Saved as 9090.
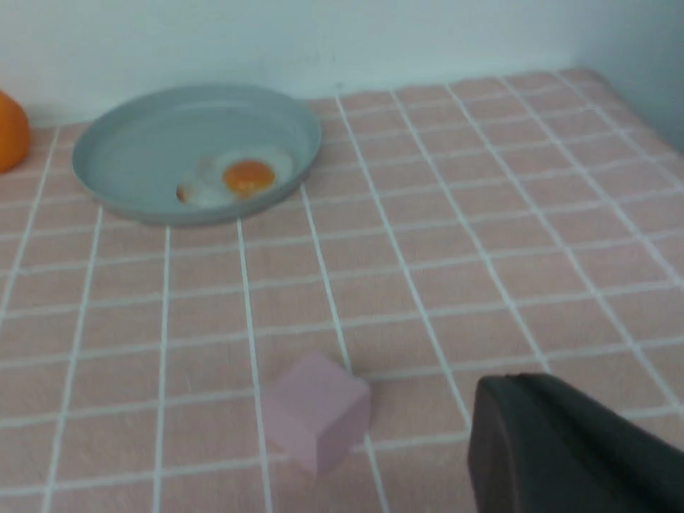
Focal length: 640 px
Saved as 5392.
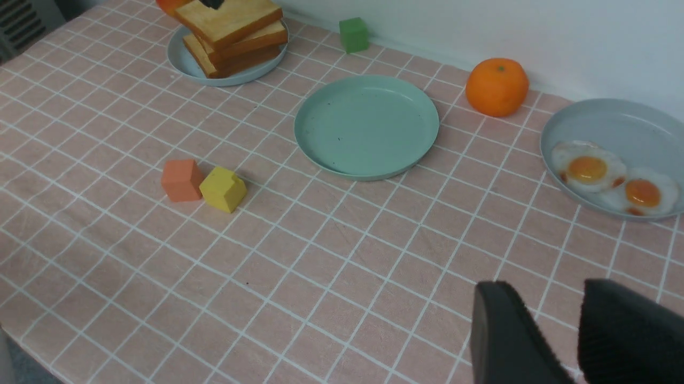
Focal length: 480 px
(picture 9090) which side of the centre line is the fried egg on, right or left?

left

